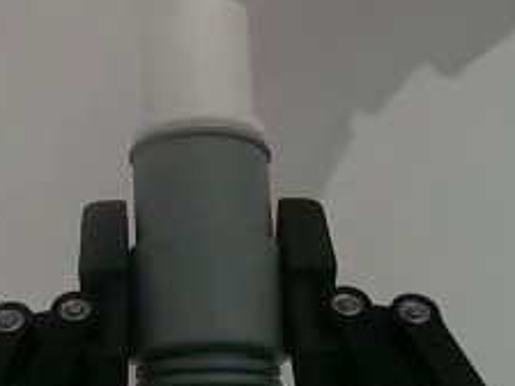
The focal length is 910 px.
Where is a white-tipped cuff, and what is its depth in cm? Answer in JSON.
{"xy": [196, 152], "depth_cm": 14.4}
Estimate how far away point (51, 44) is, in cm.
27.8
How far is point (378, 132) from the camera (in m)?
0.245
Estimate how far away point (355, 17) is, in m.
0.267
